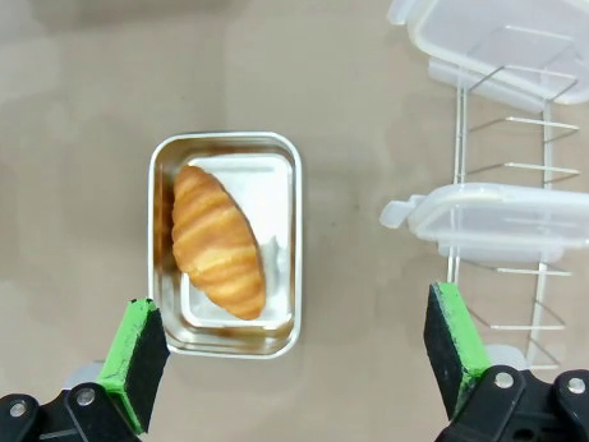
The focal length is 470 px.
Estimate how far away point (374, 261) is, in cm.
41.4
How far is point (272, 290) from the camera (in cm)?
42.2
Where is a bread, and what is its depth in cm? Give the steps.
Pixel: (216, 251)
Edges: (185, 166), (239, 316)
Size in the image = √((239 - 185)² + (316 - 166)²) = 159 px
Actual size ≈ 14.0 cm
Depth = focal length × actual size / size in the image = 470 × 14.0 / 159 = 41.4 cm
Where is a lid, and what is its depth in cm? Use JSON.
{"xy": [520, 17], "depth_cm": 29.7}
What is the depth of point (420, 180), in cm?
41.2
